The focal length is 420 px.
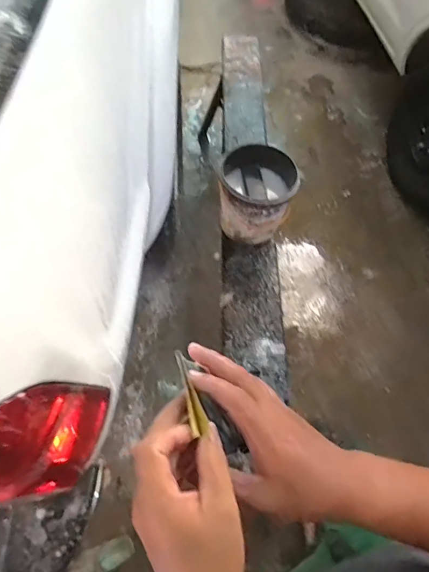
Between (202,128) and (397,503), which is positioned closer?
(397,503)

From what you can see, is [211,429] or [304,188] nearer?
[211,429]

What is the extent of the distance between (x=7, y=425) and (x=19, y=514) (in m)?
0.42

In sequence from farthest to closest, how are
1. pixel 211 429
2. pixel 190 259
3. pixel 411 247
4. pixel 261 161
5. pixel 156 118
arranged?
pixel 411 247
pixel 190 259
pixel 261 161
pixel 156 118
pixel 211 429

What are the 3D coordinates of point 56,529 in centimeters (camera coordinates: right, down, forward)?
(-22.9, 34.9, 65.0)

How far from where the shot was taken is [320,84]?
243.7cm

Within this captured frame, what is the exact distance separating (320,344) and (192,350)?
1.30 meters

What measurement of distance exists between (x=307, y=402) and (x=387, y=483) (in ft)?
4.02

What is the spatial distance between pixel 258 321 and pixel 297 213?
0.97m

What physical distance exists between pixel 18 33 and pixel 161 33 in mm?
593

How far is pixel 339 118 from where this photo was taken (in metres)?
2.36

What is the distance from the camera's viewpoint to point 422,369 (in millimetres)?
1814

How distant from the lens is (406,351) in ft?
6.04

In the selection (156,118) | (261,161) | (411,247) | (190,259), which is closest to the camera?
(156,118)

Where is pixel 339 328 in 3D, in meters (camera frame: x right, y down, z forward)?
(0.501, 0.164, 1.719)

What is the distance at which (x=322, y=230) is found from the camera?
2.00 meters

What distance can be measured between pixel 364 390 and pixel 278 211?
2.416 feet

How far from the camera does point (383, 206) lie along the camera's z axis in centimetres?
199.9

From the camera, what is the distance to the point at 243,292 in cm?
125.8

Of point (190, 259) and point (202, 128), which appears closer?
point (190, 259)

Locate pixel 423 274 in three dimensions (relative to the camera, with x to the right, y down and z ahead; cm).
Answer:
(93.9, -5.6, 190.1)

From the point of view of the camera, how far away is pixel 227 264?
1.30m

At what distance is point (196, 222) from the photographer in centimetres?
176.1
